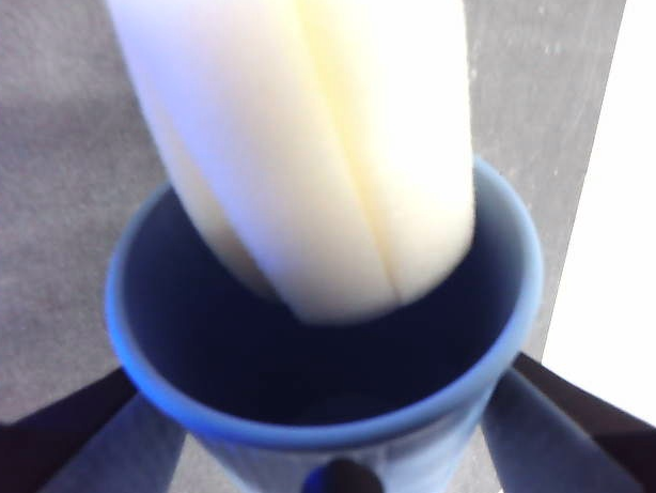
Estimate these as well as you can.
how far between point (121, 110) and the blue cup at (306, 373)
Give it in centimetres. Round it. 11 cm
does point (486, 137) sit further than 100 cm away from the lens no
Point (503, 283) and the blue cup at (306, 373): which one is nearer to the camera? point (503, 283)
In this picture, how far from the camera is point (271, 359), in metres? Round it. 0.14 m
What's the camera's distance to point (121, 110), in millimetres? 174 mm
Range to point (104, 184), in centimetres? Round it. 18 cm
